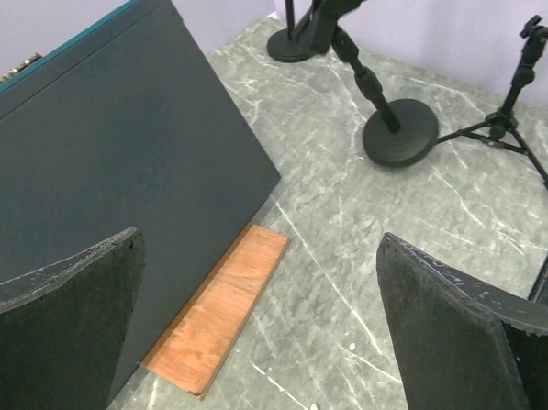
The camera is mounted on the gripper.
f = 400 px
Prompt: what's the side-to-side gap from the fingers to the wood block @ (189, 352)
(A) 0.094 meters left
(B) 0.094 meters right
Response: A

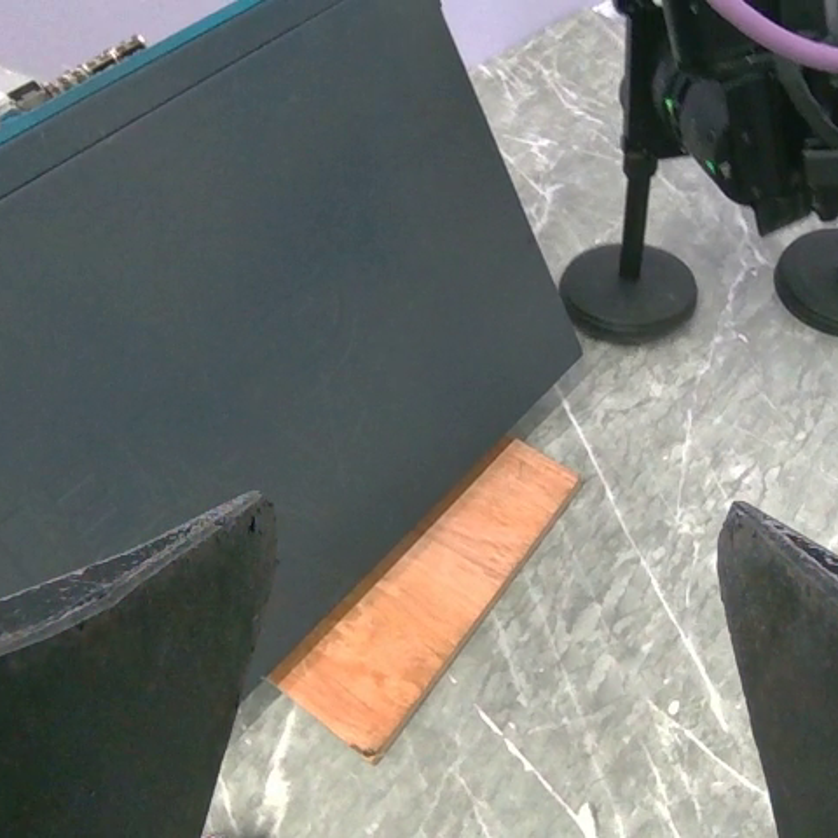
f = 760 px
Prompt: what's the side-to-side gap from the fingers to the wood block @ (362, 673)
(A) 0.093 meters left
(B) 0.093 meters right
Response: A

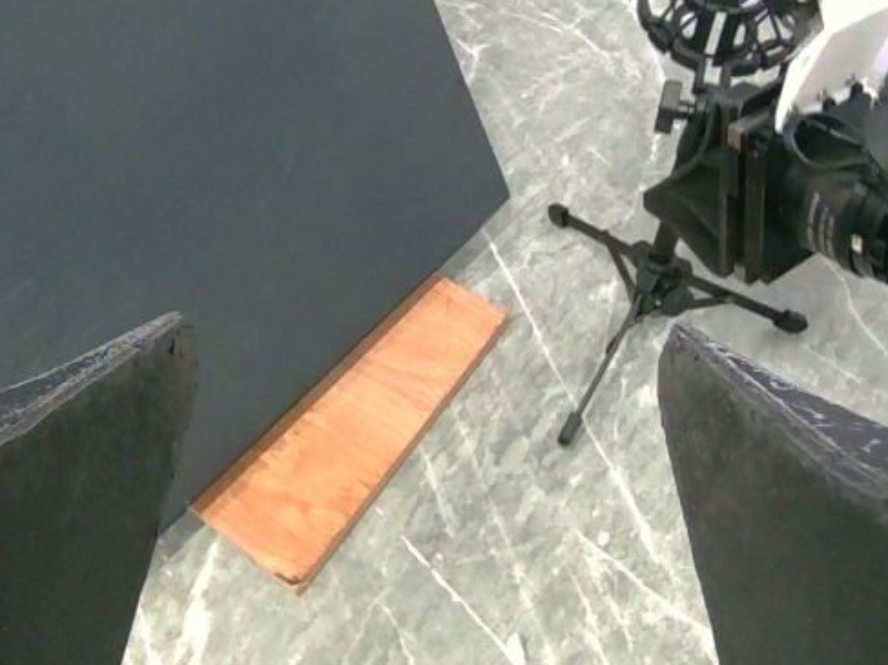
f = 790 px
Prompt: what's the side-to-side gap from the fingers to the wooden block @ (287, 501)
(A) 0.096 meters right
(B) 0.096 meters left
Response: B

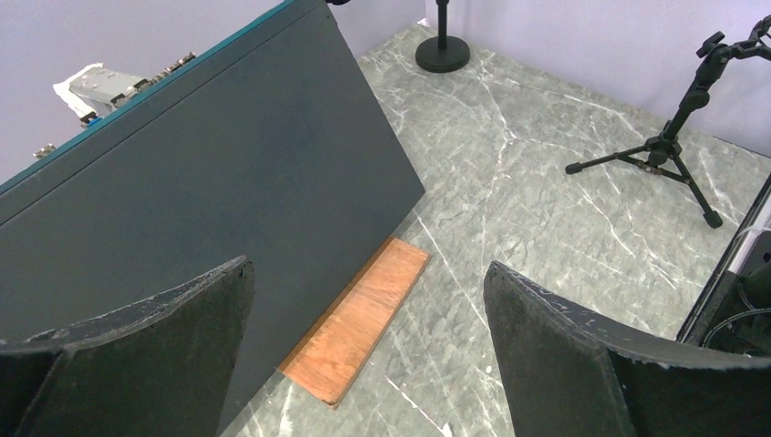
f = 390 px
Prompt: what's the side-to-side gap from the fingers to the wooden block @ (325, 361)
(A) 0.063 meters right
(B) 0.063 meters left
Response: B

